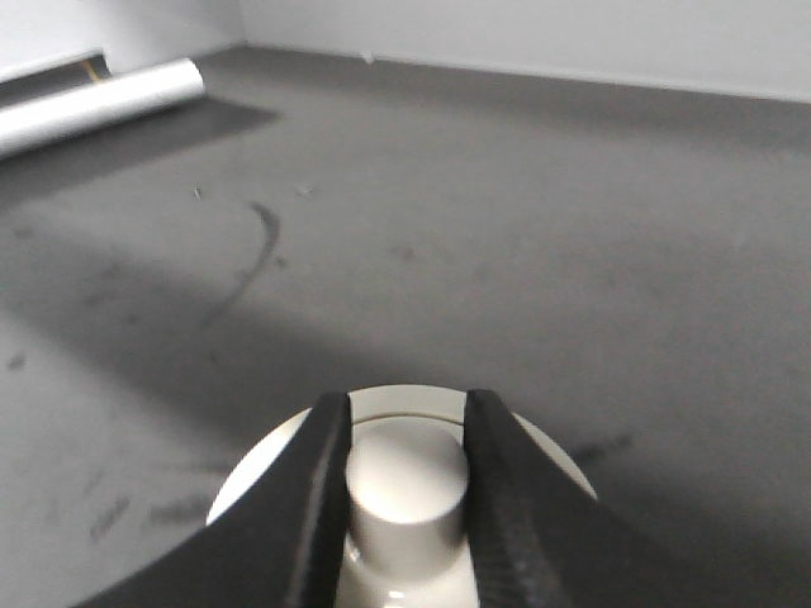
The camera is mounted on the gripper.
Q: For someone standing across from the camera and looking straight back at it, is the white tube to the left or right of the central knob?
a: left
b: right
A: b: right
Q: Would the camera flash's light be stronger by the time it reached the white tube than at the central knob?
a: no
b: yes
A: a: no
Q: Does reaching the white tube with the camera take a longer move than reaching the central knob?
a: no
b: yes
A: b: yes
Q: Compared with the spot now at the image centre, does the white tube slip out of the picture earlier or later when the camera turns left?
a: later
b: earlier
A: a: later
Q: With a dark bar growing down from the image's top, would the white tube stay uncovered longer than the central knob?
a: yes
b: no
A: b: no
